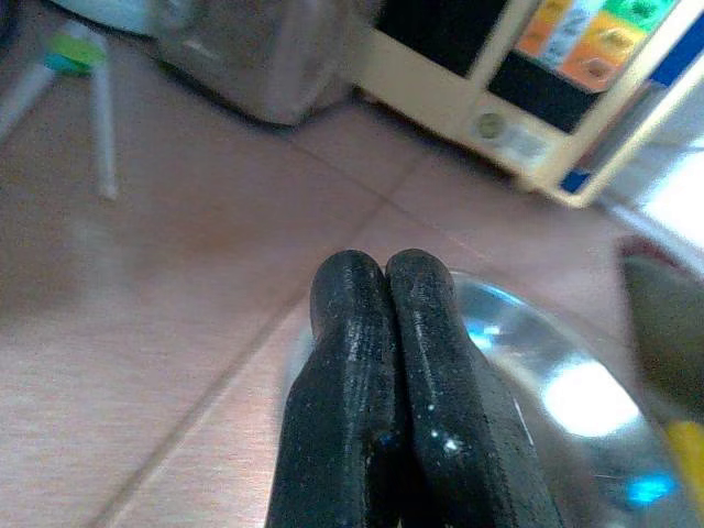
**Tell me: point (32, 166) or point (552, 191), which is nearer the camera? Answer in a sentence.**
It looks like point (32, 166) is nearer.

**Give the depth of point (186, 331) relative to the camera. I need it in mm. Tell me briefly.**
Estimated at 170 mm.

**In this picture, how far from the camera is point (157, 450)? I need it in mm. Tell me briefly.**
Close to 139 mm.

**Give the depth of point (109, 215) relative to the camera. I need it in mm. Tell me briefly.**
Maybe 192 mm.

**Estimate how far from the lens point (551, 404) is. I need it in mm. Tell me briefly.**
About 220 mm.

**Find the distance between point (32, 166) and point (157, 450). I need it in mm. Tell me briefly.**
Close to 139 mm.

